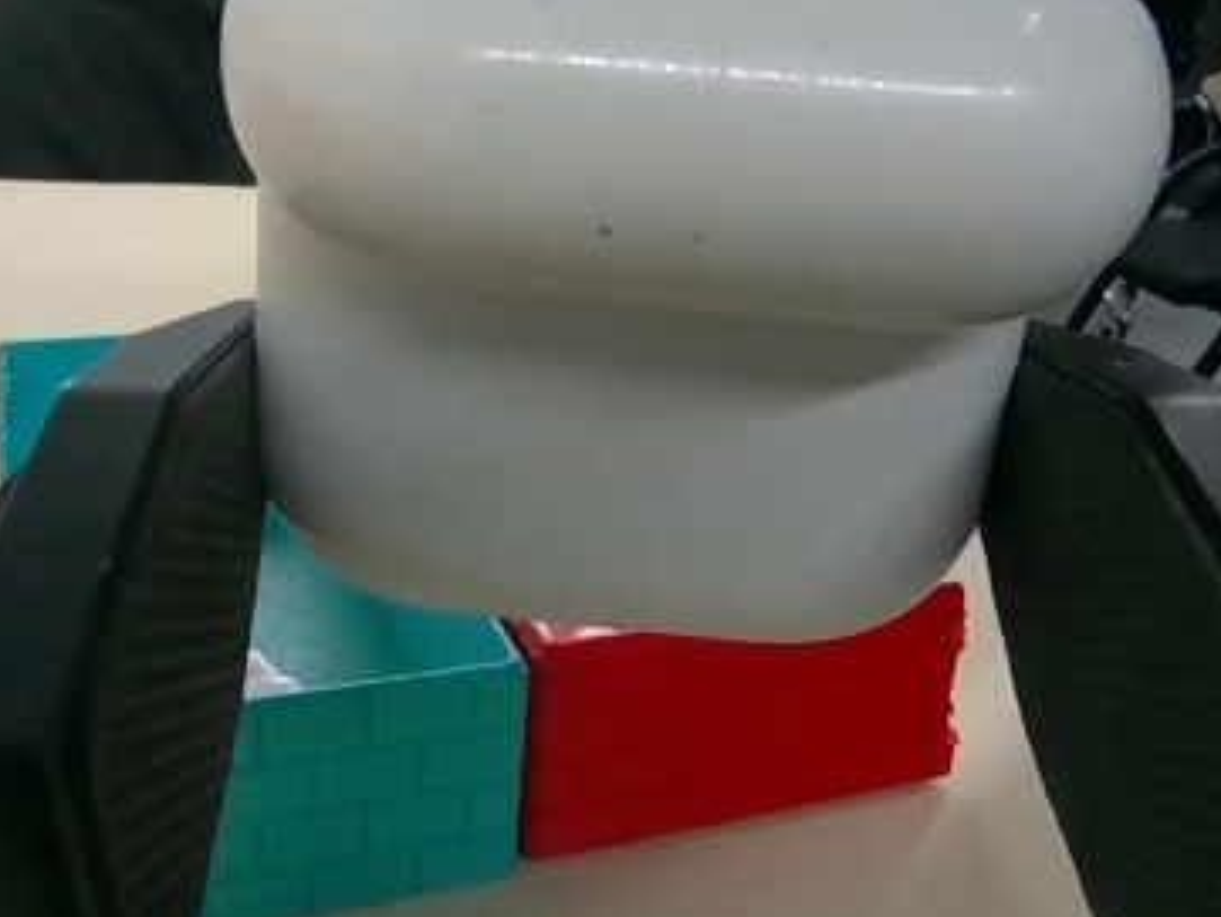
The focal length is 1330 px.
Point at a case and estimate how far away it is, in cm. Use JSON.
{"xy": [684, 262], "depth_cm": 7.5}
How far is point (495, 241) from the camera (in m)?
0.075
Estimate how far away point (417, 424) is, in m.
0.086
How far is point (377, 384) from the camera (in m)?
0.086
